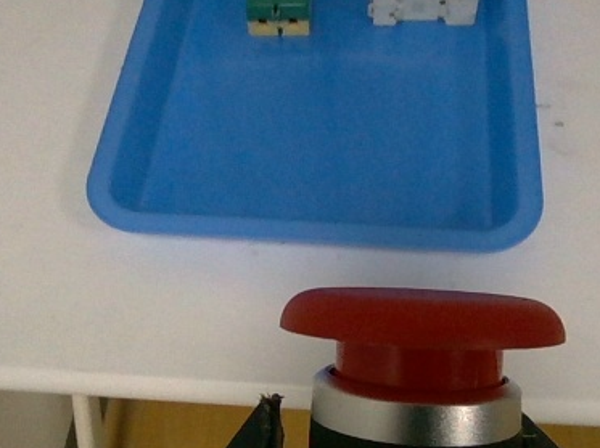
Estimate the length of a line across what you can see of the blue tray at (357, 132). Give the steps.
Physical span ≈ 26.7 cm
Opposite edges: (127, 54), (532, 68)
Apparent span = √((532 - 127)² + (68 - 54)²) = 405 px
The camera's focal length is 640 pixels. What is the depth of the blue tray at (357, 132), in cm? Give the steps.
Distance = focal length · physical span / apparent span = 640 · 26.7 / 405 = 42.2 cm
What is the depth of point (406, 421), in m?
0.078
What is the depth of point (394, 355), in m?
0.081
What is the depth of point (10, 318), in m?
0.380
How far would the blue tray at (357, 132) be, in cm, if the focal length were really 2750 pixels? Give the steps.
Distance = focal length · physical span / apparent span = 2750 · 26.7 / 405 = 181.3 cm
